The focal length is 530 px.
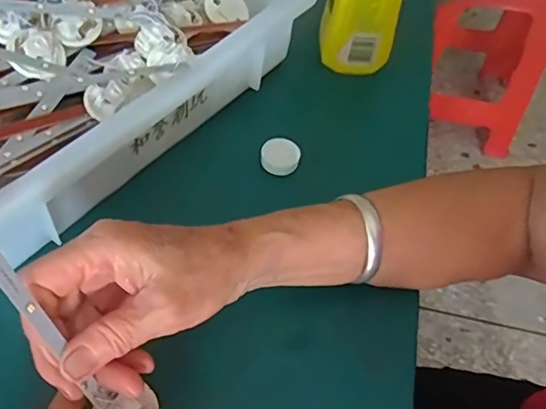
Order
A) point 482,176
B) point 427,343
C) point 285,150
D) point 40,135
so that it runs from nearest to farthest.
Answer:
point 40,135 → point 482,176 → point 285,150 → point 427,343

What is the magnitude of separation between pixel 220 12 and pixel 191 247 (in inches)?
10.52

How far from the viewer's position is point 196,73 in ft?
1.237

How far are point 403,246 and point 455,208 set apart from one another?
4.6 centimetres

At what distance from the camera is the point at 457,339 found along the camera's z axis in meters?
1.170

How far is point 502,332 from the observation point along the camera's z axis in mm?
1189

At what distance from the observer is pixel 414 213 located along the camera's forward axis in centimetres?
36.0

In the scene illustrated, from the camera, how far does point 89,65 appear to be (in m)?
0.390

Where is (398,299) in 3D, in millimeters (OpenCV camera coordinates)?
(83, 65, 357)

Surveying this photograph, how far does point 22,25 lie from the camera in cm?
37.0

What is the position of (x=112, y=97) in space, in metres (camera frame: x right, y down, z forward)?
(-0.109, -0.072, 0.359)

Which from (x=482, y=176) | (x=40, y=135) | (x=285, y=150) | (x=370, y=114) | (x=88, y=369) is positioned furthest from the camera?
(x=370, y=114)

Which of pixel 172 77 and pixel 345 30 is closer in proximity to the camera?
pixel 172 77

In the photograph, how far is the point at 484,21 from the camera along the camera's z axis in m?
1.487

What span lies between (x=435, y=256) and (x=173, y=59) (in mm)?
226

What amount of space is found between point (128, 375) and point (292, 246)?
11.3 centimetres

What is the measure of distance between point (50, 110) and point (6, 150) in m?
0.052

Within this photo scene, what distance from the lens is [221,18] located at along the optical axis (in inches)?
18.11

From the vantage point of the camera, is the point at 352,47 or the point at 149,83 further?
the point at 352,47

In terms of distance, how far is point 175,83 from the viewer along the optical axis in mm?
370

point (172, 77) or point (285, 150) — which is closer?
point (172, 77)

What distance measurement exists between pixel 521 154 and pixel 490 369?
657 mm

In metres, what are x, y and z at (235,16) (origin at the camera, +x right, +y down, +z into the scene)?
(-0.034, -0.160, 0.464)
